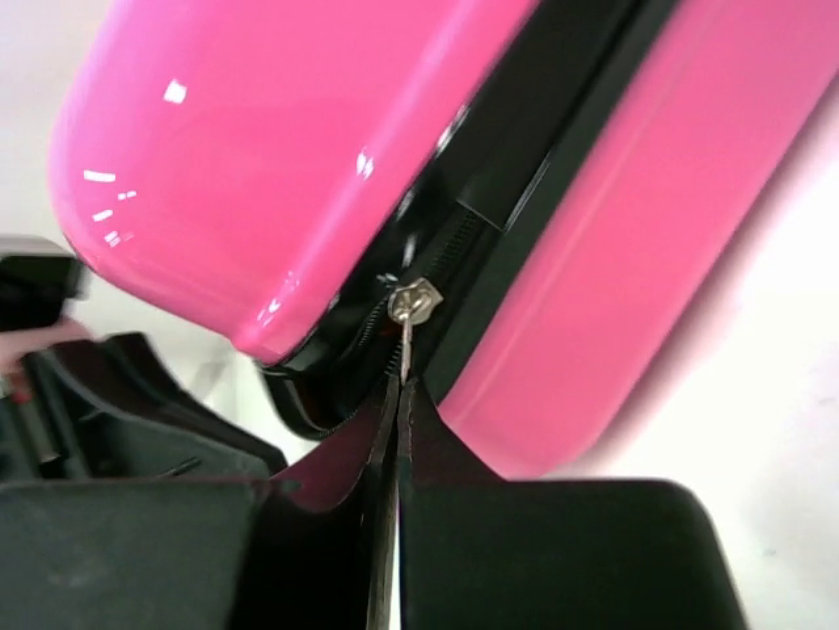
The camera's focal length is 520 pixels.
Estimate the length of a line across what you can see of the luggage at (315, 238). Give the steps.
Real size ≈ 23.2 cm
Edge pixels: (68, 238), (728, 238)
Size in the image = 728 - 68 = 660 px
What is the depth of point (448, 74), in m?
0.15
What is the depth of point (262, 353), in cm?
17.8
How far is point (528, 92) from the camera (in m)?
0.16
